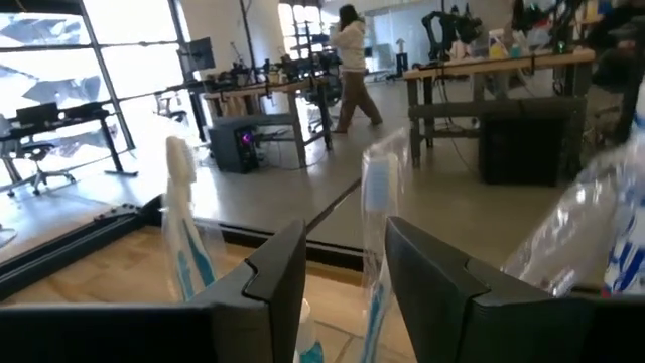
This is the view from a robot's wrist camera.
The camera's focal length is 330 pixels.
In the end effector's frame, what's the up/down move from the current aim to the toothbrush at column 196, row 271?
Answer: down 7.7 cm
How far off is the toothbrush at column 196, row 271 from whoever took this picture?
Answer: 21.4 cm
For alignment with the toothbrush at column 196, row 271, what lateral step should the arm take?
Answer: left 9.2 cm
